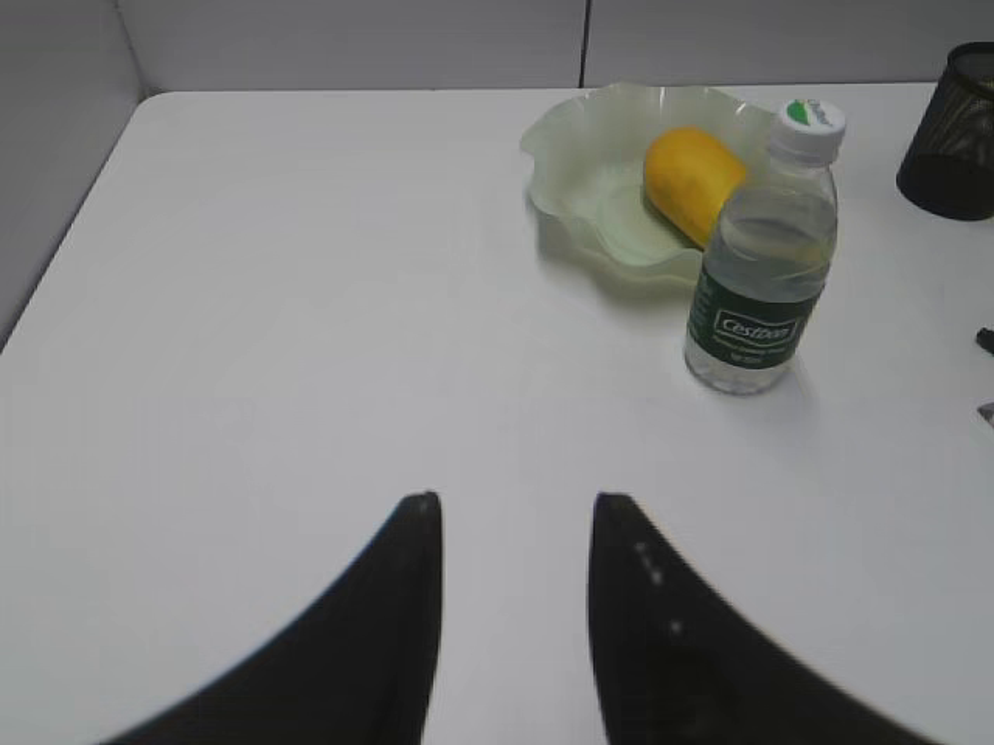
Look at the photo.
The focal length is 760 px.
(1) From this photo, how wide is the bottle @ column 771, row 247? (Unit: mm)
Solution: 59 mm
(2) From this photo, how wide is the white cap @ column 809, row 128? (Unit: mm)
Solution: 30 mm
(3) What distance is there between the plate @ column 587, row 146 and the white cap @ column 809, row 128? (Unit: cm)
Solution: 25.8 cm
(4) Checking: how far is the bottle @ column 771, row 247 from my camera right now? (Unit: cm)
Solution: 37.9 cm
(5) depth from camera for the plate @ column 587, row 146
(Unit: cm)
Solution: 58.4 cm
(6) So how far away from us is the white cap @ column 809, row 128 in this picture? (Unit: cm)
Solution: 34.1 cm
